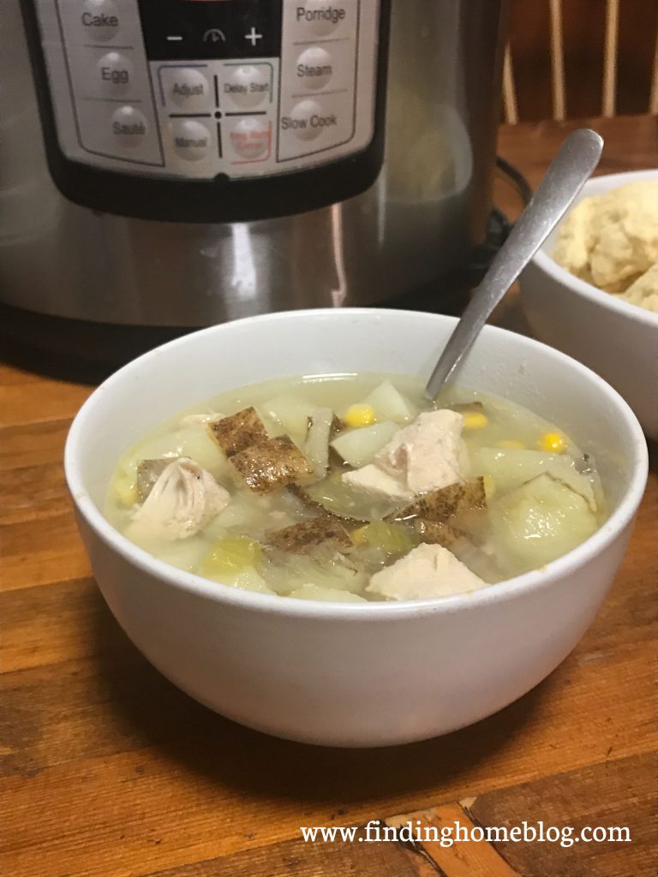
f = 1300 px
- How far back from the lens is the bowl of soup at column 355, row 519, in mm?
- About 362 mm
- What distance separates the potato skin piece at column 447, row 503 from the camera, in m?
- About 0.356 m
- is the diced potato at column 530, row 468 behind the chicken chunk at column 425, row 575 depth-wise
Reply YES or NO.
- YES
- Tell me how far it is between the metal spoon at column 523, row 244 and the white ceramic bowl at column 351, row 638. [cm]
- About 18.3 cm
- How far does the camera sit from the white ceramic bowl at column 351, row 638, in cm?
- About 28.4 cm
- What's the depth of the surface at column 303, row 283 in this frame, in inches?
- About 18.0 in
